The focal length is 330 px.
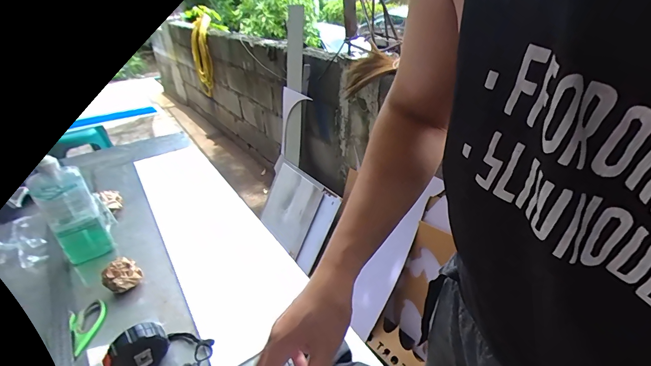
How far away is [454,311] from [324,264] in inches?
9.78

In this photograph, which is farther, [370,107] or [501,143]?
[370,107]

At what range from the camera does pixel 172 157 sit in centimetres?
120.8

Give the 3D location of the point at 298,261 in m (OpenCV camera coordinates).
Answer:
(-0.139, 0.407, 1.719)

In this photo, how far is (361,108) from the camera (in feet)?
4.735

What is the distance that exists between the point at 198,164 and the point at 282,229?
29.89 inches

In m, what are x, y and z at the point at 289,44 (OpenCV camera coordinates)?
(-0.225, -0.851, 2.035)

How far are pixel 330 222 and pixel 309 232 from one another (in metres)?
0.136

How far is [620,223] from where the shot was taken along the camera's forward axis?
211 millimetres

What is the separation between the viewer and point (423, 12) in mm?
335

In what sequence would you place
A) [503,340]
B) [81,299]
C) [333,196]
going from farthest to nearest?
[333,196]
[81,299]
[503,340]

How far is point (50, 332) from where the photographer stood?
562 millimetres

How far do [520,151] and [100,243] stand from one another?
896 mm

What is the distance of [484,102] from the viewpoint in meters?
0.249

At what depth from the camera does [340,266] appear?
1.137ft

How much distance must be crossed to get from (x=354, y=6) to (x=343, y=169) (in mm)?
764

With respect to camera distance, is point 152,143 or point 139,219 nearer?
point 139,219

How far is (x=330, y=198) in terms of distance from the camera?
5.475 ft

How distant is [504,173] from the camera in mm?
257

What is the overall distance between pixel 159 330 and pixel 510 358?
19.32 inches

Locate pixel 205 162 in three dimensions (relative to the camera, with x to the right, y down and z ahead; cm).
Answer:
(-42.6, -7.4, 117.6)

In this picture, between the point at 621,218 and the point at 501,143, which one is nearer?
the point at 621,218

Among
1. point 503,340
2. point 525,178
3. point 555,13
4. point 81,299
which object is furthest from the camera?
point 81,299
